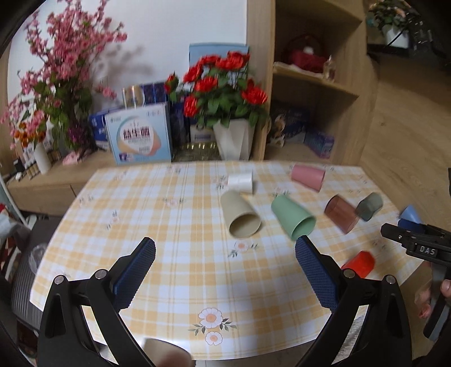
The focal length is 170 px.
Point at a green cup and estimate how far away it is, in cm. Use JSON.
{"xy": [296, 221], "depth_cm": 32.8}
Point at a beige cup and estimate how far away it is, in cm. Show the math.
Position in the image: (243, 222)
Edge pixels: (222, 195), (252, 235)
Size in pixels = sqrt((252 - 222)^2 + (235 - 195)^2) = 50 px
Real size: about 11.5 cm
Depth = focal length * real size / size in pixels = 170 * 11.5 / 50 = 39.1 cm
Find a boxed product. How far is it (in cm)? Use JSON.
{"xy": [138, 133], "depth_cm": 61.8}
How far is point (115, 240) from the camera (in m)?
0.34
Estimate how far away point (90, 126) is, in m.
0.73
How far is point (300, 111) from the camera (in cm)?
80.2
